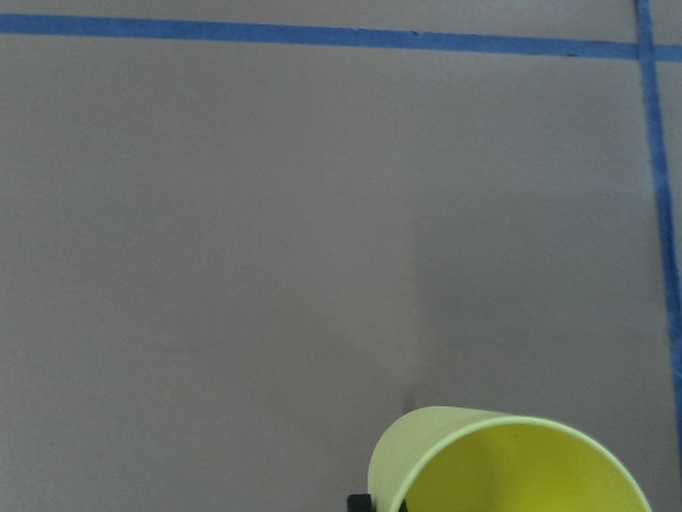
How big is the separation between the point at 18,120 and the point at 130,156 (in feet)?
0.167

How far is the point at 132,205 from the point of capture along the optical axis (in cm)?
22.6

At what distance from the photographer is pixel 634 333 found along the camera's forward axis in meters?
0.259

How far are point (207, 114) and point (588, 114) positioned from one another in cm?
20.1

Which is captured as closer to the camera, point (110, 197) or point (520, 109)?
point (110, 197)

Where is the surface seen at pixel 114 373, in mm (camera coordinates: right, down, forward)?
(-100, 50, 218)

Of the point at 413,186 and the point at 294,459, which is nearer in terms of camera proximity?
the point at 294,459

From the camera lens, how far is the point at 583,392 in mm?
251

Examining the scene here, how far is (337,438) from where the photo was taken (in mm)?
229

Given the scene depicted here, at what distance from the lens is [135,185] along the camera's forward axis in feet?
0.746

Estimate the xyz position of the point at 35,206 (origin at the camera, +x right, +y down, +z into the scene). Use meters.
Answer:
(-0.136, -0.023, 0.220)

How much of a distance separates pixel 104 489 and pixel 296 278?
0.122 m

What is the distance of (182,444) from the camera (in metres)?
0.219

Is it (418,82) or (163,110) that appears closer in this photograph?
(163,110)

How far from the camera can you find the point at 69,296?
0.218 m

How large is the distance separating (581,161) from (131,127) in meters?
0.228

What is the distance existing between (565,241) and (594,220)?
0.068 ft

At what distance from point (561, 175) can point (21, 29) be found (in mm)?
272

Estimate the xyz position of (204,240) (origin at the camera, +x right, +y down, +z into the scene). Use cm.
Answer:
(-6.4, -0.9, 23.0)

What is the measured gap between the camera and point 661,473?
253 mm

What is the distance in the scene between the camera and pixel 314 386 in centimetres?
23.0
